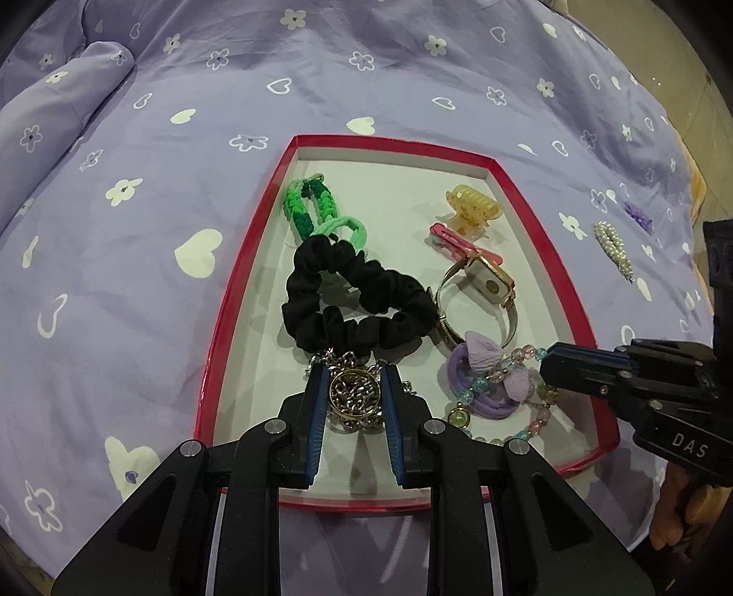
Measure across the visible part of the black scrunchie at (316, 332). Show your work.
Real span ≈ 7.9 cm
Opposite edges: (286, 287), (435, 321)
Span in the image = sqrt((435 - 286)^2 + (321 - 287)^2) = 153 px
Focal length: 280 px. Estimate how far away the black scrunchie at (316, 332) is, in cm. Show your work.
Distance from the camera = focal length * real span / span in the image = 280 * 7.9 / 153 = 14.5 cm
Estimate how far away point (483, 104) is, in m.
0.349
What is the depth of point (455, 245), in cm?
18.7
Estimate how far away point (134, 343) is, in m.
0.127
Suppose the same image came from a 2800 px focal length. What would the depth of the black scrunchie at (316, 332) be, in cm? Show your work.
Distance from the camera = focal length * real span / span in the image = 2800 * 7.9 / 153 = 144.6 cm
